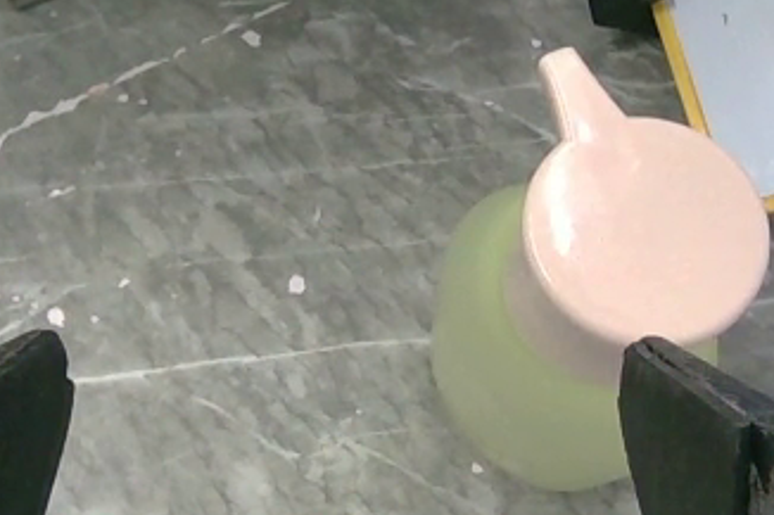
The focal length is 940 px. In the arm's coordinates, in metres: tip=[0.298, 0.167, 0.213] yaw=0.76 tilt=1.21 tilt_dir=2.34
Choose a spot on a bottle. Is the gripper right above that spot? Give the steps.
Bottle: at (632, 240)
Going straight down, the gripper lands at: (383, 467)
Gap right in the picture: about 0.052 m
Gap up in the picture: about 0.025 m
Picture right, in the arm's axes = (cos(yaw), sin(yaw)) = (cos(0.76), sin(0.76)) = (0.725, 0.689)
Picture up, in the arm's axes = (-sin(yaw), cos(yaw)) = (-0.689, 0.725)
Move = gap right * picture right + gap up * picture up = 0.052 * (0.725, 0.689) + 0.025 * (-0.689, 0.725) = (0.020, 0.054) m
Goal = tip + move = (0.298, 0.167) + (0.020, 0.054) = (0.318, 0.221) m
Distance to move = sqrt(0.020^2 + 0.054^2) = 0.058 m
Lined up (within 0.02 m)? 0.058 >= 0.02, so no
